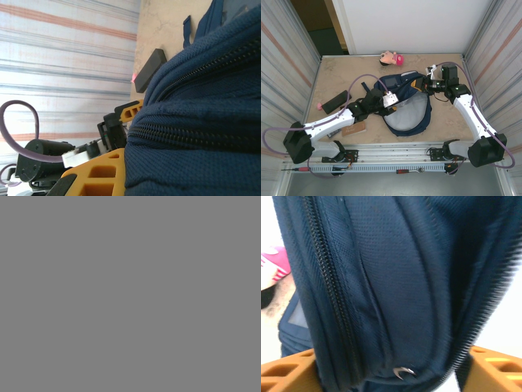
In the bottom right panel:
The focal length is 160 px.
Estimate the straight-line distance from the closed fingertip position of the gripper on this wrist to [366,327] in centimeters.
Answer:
2.6

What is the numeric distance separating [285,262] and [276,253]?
2.6cm

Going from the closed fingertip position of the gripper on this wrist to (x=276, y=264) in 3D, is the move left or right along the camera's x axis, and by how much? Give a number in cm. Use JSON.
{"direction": "left", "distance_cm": 27.3}

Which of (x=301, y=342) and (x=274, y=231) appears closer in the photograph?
(x=301, y=342)

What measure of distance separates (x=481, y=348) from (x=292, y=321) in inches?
11.77

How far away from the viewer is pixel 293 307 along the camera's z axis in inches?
11.56

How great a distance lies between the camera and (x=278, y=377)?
0.060 meters

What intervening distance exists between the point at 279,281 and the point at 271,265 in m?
0.061

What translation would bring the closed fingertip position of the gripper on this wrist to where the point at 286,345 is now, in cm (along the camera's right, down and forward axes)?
(-17.8, 5.5, 17.4)

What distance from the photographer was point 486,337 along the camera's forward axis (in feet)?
0.735

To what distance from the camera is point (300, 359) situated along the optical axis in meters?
0.073

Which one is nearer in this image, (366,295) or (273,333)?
(366,295)

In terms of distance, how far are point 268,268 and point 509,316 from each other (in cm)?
48.7

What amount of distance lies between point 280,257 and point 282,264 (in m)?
0.018

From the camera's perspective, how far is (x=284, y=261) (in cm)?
38.8

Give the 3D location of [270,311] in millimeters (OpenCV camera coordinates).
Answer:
(-298, 47, 394)

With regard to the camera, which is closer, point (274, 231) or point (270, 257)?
point (270, 257)

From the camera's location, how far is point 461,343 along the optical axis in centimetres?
6.9

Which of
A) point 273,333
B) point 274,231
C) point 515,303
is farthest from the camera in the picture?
point 274,231

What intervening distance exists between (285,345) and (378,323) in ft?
0.873

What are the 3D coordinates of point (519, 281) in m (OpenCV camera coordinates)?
(0.198, -0.018, 0.239)

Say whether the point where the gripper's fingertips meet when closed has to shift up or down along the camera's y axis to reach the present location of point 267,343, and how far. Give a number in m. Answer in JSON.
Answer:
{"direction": "down", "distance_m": 0.080}

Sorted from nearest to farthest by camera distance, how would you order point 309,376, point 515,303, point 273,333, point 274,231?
point 309,376
point 515,303
point 273,333
point 274,231

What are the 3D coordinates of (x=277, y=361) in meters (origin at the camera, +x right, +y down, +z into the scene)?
(-0.051, 0.031, 0.072)

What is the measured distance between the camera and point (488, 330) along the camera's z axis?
227mm

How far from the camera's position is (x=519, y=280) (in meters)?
0.240

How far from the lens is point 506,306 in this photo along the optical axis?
0.759ft
